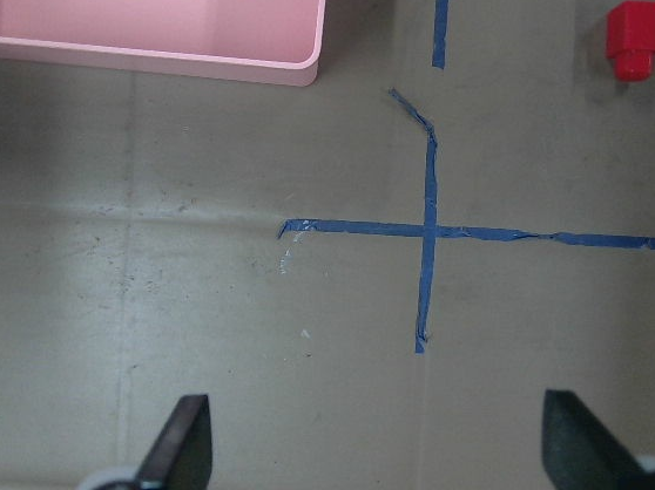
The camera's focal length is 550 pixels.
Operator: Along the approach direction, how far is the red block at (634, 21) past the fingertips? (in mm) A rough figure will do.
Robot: 274
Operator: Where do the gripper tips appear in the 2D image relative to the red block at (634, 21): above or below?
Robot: below
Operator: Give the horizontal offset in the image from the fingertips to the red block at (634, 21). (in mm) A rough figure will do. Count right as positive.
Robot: 215
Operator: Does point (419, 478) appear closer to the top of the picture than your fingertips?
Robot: no
